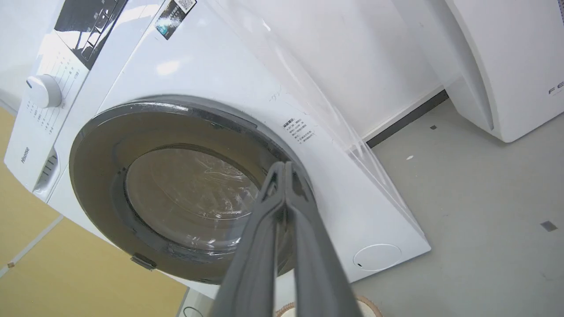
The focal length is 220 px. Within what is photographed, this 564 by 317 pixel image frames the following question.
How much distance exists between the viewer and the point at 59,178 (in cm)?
47.6

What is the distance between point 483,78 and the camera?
1.468 ft

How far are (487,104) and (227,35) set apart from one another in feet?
2.049

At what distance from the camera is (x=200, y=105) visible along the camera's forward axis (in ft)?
1.038

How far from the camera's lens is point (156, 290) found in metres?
1.023

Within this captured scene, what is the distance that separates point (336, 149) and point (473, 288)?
410 mm

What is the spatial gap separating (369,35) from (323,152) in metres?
0.551

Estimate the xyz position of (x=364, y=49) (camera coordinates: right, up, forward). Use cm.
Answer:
(28.2, 35.5, 71.7)

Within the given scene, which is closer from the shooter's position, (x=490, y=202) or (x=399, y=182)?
(x=490, y=202)

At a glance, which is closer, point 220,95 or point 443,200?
point 220,95

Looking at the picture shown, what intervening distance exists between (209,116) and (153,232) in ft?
1.223

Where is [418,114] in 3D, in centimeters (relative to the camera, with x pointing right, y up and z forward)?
(53.6, 16.1, 82.6)

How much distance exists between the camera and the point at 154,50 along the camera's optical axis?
0.306 m

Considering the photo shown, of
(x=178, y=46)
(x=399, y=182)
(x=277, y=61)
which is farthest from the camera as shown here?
(x=399, y=182)

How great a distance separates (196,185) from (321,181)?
0.281 meters

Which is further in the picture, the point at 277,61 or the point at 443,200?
the point at 443,200

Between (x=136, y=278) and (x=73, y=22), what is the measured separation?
1.096 m

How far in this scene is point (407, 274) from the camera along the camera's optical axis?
20.30 inches

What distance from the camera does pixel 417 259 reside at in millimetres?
522

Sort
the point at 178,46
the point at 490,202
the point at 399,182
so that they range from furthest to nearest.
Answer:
the point at 399,182, the point at 490,202, the point at 178,46

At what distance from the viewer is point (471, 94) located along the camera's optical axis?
1.689ft

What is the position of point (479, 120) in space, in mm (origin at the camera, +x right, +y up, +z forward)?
(553, 96, 578)

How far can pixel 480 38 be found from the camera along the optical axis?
389mm
